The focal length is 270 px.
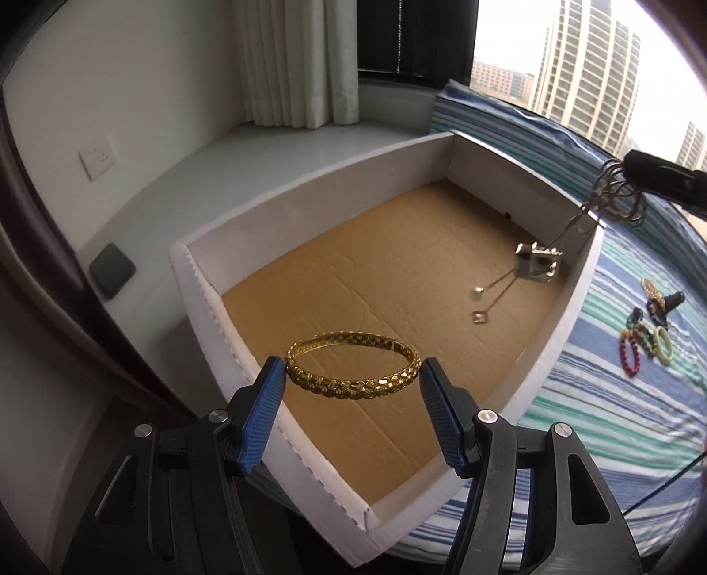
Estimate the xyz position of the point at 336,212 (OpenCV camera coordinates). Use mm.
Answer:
(-19, -108, 359)

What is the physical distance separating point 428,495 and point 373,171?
35.9 cm

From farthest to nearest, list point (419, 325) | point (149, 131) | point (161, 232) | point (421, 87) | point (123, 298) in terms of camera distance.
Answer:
point (421, 87) > point (149, 131) > point (161, 232) > point (123, 298) > point (419, 325)

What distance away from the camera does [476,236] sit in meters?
0.366

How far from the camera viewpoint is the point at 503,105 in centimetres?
49.0

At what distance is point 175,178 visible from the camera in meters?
0.535

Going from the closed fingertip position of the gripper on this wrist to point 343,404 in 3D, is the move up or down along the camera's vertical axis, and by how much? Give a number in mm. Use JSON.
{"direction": "down", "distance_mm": 68}

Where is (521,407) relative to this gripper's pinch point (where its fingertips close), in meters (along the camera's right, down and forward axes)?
(0.109, 0.038, 0.007)

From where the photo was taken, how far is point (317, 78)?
1.717ft

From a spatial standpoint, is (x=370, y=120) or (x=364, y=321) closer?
(x=364, y=321)

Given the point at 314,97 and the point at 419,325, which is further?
the point at 314,97

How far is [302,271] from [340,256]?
5.2cm

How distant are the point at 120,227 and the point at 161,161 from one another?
23.2cm

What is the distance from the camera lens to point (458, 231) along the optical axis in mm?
372

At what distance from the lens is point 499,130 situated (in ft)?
1.640

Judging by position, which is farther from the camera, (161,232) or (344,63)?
(344,63)

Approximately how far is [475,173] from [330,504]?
490 millimetres

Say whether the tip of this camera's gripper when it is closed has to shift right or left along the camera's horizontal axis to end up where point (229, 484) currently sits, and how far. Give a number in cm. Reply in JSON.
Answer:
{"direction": "left", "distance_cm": 3.0}

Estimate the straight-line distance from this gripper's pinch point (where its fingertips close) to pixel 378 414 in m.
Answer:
0.126

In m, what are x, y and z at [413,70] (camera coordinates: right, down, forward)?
(0.186, -0.656, 0.589)

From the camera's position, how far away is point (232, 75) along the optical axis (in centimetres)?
56.6

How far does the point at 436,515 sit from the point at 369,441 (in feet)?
0.317

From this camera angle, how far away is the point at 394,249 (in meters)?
0.349

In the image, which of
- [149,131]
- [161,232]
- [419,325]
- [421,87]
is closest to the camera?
[419,325]

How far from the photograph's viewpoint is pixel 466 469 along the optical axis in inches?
2.37

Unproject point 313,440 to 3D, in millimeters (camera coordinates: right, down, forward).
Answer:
(-33, 131, 214)

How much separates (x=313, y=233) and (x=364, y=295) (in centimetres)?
11.5
